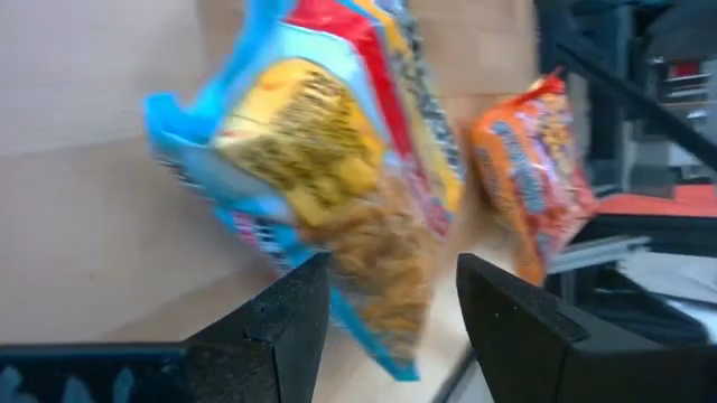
1. If the gripper were to line up with the packet at (x=536, y=186), would it shift left or right?
A: right B: left
A
2. Along the approach vector, what's the offset from the TCP to the packet at (x=536, y=186)?
A: 2.9 inches B: 1.4 inches C: 5.8 inches
C
